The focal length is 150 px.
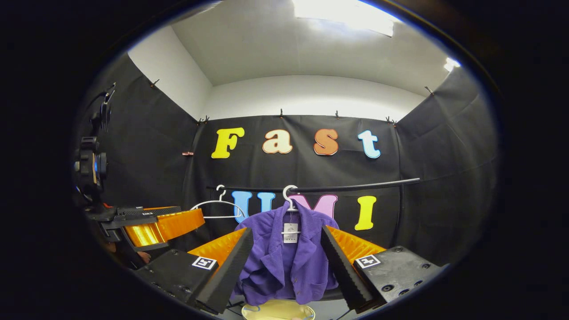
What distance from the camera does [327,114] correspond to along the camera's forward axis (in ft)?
3.835

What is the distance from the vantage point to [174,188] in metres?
0.823

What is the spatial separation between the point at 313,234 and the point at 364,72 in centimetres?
231.8

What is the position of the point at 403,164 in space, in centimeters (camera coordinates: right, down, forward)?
(107.3, 0.9, 94.5)

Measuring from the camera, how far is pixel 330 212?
2.806 feet

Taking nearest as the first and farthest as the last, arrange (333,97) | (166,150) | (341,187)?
1. (341,187)
2. (166,150)
3. (333,97)

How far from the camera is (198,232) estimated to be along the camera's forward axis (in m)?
0.769

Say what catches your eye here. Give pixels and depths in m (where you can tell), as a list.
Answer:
- empty white hanger (218, 206)
- purple jacket (286, 262): 0.388 m
- laundry hamper (278, 311)
- black rail (356, 186): 0.372 m

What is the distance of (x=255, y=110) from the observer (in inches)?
58.71

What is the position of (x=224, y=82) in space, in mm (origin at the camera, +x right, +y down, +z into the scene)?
(-955, -1446, 1732)

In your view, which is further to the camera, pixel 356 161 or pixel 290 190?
pixel 356 161

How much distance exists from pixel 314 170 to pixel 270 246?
0.707 m

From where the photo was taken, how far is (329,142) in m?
1.050

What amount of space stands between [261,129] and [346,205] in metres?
0.920

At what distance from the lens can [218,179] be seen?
984 millimetres

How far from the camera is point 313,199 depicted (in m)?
0.901

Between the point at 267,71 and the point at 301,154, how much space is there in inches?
61.16

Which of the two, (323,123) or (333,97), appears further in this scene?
(333,97)
